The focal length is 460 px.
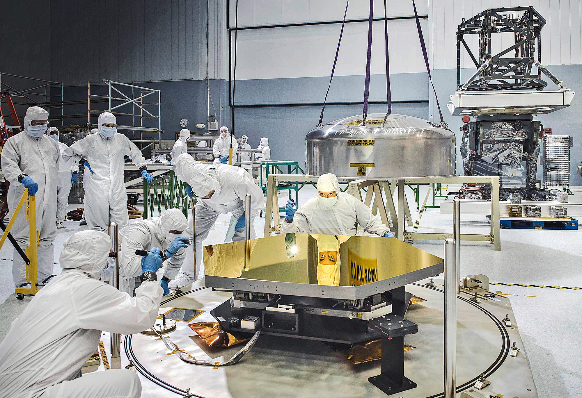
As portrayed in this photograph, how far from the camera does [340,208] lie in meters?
3.91

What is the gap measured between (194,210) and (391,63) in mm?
11498

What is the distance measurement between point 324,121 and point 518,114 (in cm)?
854

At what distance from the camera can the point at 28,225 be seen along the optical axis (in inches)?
168

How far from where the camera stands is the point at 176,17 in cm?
1529

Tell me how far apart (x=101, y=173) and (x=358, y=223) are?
2871 millimetres

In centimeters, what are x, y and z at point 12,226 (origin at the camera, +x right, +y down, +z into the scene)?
(-254, 25, 419)

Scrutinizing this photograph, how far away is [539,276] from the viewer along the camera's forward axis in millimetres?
4570

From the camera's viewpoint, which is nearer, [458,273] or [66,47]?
[458,273]

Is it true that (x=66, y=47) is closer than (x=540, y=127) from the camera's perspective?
No

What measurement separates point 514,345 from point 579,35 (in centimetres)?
1308

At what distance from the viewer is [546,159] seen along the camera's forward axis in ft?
25.2

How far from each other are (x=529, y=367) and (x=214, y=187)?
9.49ft

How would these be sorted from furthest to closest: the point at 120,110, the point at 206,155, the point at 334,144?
the point at 120,110, the point at 206,155, the point at 334,144

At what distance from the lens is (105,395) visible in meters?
1.65

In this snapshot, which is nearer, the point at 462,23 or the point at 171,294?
the point at 171,294

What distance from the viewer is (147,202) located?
7.91m

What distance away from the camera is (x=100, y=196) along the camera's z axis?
16.3 feet

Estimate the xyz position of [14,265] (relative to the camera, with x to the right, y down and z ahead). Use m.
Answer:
(-2.48, 0.59, 4.12)

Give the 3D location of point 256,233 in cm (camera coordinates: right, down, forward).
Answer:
(-52, 51, 688)

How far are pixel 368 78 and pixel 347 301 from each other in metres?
1.15

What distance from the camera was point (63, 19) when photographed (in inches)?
628

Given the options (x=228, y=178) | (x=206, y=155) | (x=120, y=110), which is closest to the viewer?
(x=228, y=178)
